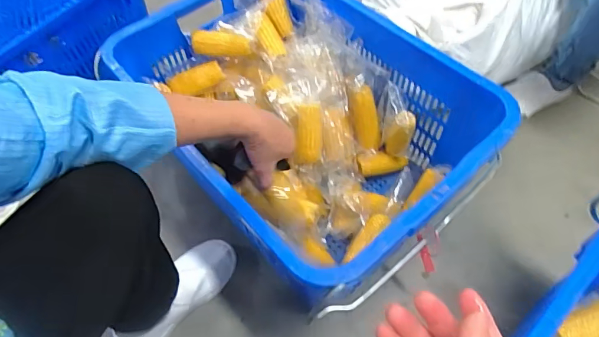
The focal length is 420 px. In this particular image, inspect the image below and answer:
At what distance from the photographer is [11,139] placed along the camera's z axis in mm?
301

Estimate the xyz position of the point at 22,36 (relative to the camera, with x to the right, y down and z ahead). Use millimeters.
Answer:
(-504, -240, 746)

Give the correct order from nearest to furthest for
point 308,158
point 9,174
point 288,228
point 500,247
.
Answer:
point 9,174 < point 288,228 < point 308,158 < point 500,247

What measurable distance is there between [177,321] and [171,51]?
0.52m

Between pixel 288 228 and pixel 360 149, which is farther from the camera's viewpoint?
pixel 360 149

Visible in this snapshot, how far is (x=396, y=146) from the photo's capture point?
0.83 meters

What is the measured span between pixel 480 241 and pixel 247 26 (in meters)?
0.67

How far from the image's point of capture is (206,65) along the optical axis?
837mm

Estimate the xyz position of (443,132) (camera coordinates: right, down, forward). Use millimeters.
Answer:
(268, -67, 784)

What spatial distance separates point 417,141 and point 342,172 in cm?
17.8

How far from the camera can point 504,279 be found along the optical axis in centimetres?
85.5

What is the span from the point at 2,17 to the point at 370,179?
747 mm

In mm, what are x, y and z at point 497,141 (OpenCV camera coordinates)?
(281, -39, 600)

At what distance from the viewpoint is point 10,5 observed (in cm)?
71.0

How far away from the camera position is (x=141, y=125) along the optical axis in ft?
1.36

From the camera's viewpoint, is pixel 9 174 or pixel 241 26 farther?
pixel 241 26

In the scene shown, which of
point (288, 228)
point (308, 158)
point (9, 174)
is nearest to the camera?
point (9, 174)

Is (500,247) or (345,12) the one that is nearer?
(345,12)

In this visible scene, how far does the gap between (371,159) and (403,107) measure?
119 millimetres

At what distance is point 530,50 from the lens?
94.2 cm

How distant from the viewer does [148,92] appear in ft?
1.43

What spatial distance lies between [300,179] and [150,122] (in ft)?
1.39

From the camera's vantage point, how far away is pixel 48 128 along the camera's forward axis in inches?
13.08
